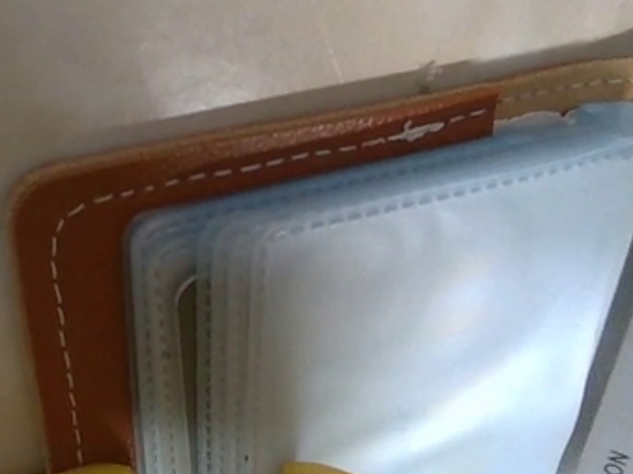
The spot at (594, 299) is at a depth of 0.108 m.
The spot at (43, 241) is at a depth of 0.068 m.
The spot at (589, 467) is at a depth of 0.132 m.
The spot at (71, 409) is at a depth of 0.079 m.
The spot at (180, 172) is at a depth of 0.072 m.
